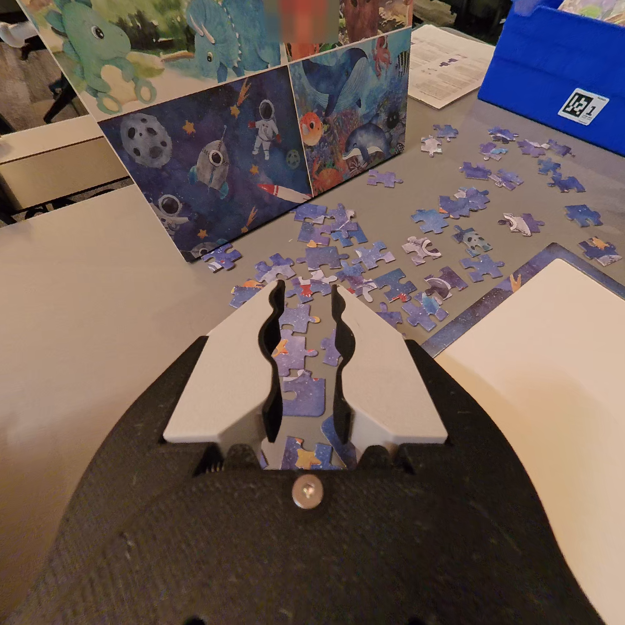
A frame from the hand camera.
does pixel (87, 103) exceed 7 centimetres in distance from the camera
yes
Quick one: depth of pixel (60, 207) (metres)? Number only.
0.288
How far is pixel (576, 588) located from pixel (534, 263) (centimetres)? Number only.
28.9
